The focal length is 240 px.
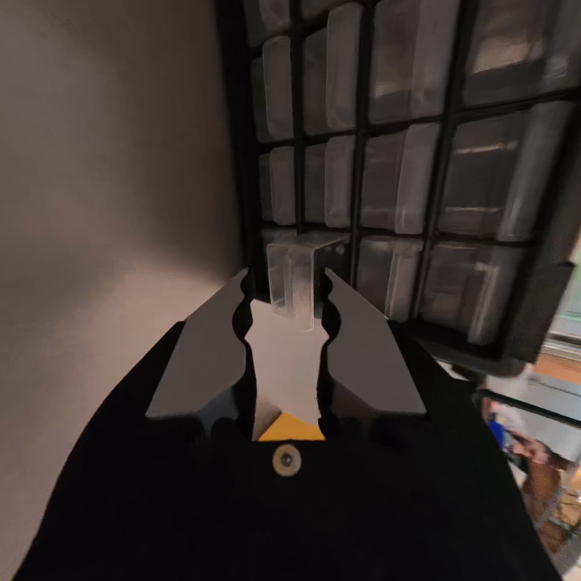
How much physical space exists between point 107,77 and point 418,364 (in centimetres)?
20.6

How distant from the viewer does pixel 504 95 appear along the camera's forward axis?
107 millimetres

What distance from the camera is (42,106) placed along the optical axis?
0.382 feet

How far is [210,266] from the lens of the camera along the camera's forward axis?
211 millimetres

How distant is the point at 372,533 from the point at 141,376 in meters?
0.07

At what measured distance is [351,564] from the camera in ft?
0.12

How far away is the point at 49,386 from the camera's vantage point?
0.14 metres

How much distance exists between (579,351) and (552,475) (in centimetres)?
168.3

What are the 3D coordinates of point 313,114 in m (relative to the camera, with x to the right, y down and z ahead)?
(0.015, -0.116, 0.161)

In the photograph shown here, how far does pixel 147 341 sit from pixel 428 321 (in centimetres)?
19.9

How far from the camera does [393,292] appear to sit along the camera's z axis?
0.16m

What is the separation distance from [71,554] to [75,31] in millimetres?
201

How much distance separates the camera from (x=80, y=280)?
0.464ft

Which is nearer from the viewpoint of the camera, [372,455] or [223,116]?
[372,455]

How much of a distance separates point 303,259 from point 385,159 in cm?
7.6

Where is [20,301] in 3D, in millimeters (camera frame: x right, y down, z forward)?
(-137, 6, 124)

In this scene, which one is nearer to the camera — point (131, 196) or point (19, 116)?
point (19, 116)

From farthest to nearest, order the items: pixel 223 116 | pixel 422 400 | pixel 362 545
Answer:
pixel 223 116 → pixel 422 400 → pixel 362 545

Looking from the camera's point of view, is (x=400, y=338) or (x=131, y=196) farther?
(x=131, y=196)

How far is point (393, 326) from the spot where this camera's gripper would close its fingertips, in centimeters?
7.9

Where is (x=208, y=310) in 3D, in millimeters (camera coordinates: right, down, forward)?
(-33, 8, 99)

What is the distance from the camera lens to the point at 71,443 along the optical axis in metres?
0.15

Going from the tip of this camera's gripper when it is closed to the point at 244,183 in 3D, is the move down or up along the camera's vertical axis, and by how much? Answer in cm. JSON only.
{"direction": "up", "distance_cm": 7.5}

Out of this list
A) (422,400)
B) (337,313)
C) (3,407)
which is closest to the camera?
(422,400)

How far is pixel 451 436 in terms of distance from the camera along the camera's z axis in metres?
0.06

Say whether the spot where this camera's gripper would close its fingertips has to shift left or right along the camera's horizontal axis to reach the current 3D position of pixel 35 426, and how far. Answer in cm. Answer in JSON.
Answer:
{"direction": "left", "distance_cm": 14.4}

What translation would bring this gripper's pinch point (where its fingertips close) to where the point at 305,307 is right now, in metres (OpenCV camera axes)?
(0.011, 0.024, 0.001)
